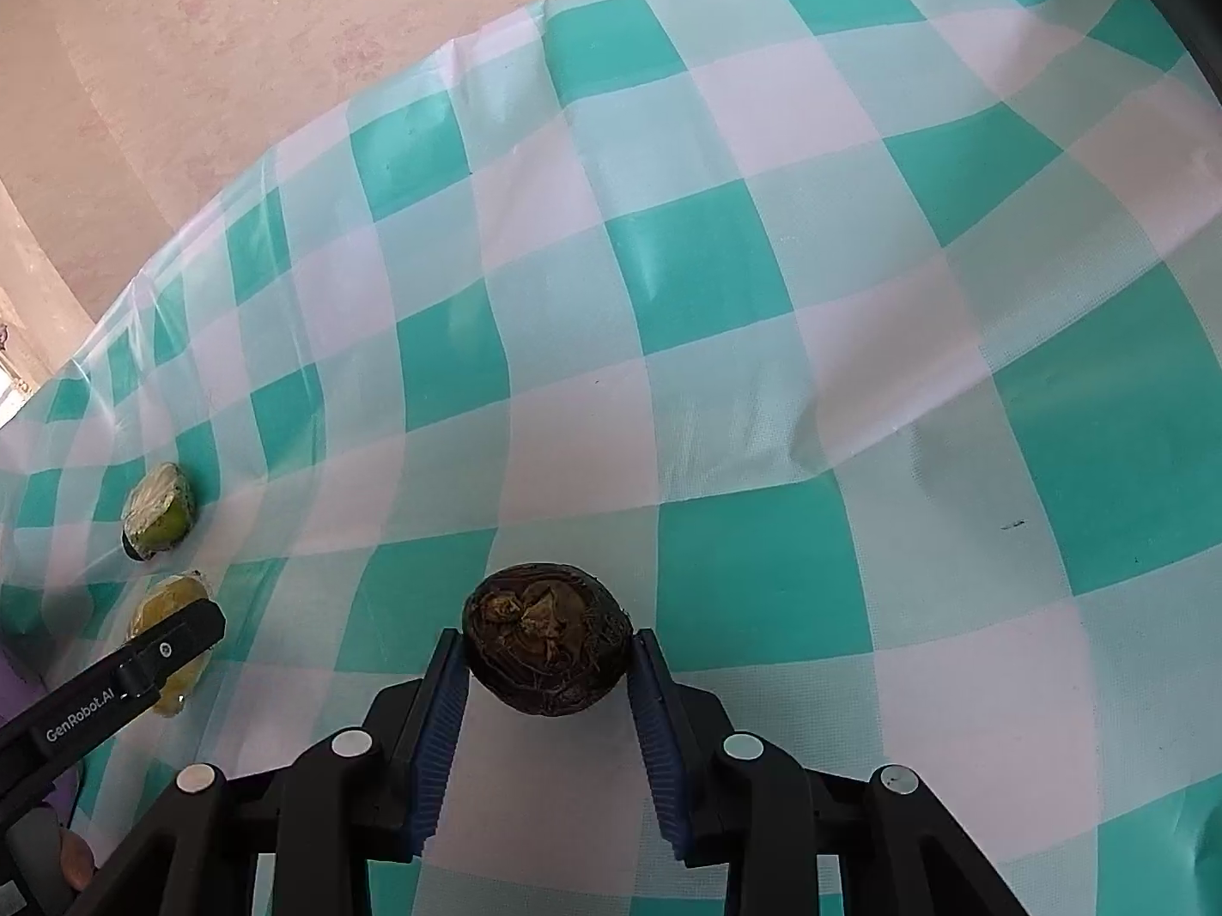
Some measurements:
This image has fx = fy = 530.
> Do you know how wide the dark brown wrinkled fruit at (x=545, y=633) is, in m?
0.036 meters or so.
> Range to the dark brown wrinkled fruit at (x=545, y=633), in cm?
The dark brown wrinkled fruit at (x=545, y=633) sits about 10.5 centimeters away.
